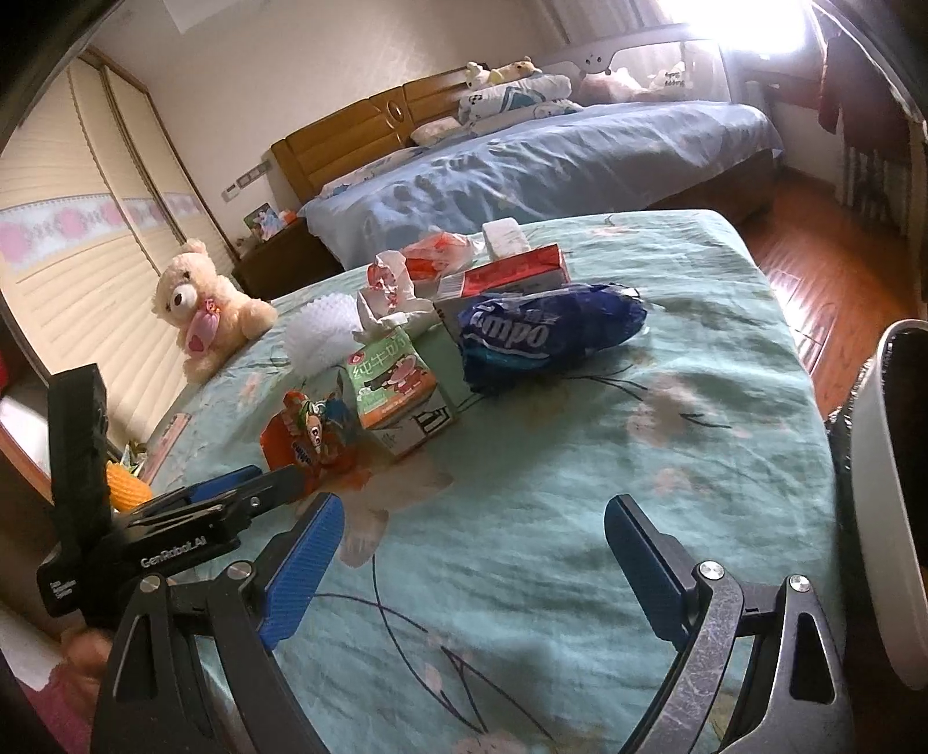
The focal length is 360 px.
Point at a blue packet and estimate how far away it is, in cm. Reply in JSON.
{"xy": [546, 334], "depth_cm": 17.3}
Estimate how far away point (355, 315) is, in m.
0.298
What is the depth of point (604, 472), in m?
0.148
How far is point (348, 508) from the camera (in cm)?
18.6
